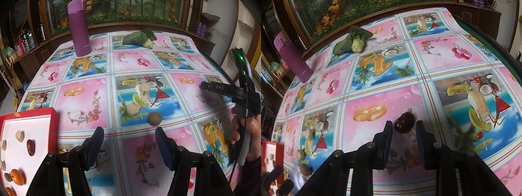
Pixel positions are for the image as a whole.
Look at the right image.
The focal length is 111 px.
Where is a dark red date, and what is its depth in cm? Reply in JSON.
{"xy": [404, 123], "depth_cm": 12.8}
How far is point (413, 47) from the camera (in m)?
0.235
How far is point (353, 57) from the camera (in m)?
0.274
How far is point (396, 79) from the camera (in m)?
0.183
